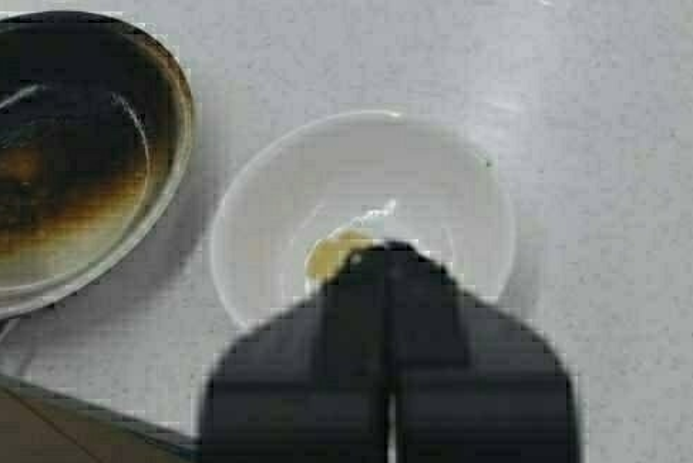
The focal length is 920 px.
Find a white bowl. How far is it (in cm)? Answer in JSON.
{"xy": [379, 174], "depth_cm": 46.2}
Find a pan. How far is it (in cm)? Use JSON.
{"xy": [63, 110], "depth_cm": 51.6}
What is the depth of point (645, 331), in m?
0.42
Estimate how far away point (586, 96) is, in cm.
49.4
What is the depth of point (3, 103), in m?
0.52
